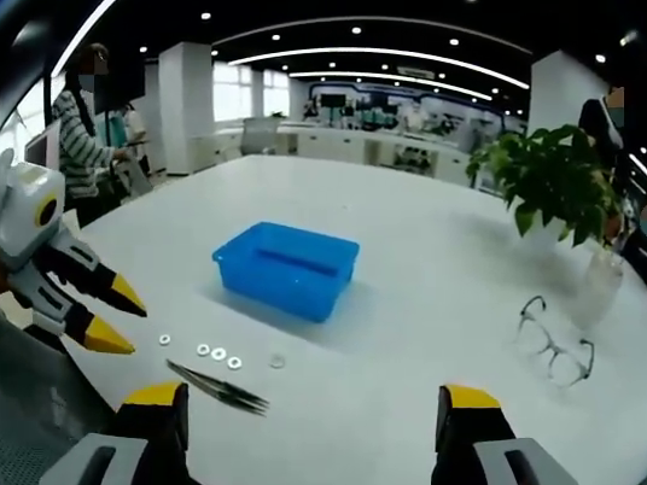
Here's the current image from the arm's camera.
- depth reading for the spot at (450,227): 559 mm
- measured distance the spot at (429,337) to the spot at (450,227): 371 mm
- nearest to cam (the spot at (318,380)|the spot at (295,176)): the spot at (318,380)
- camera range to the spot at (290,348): 251 mm
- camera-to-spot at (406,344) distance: 261 mm
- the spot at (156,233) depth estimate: 468 mm
